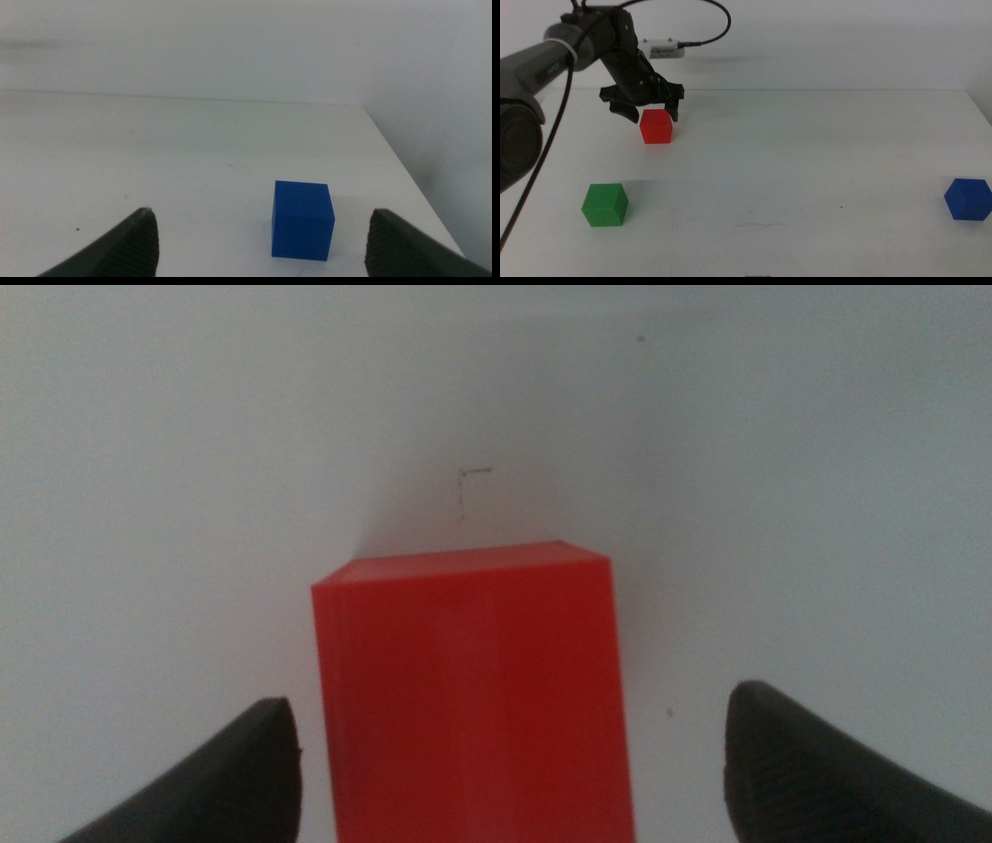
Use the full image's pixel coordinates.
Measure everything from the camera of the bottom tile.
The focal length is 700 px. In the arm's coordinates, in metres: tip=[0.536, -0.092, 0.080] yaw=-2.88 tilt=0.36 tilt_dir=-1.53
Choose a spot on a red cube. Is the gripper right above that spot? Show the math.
Red cube: at (468, 691)
Where the gripper would land: (526, 736)
Error right in the image ≈ -0.010 m
Error up in the image ≈ 0.009 m
Image right, in the arm's axes = (cos(yaw), sin(yaw)) = (cos(-2.88), sin(-2.88)) = (-0.966, -0.259)
Image up, in the arm's axes = (-sin(yaw), cos(yaw)) = (0.259, -0.966)
Move = error right × image right + error up × image up = -0.010 × (-0.966, -0.259) + 0.009 × (0.259, -0.966) = (0.012, -0.006) m
Goal = tip + move = (0.536, -0.092) + (0.012, -0.006) = (0.548, -0.098) m
Length of the move = √(0.012² + (-0.006)²) = 0.013 m
Lined up (within 0.02 m)? 0.013 < 0.02, so yes
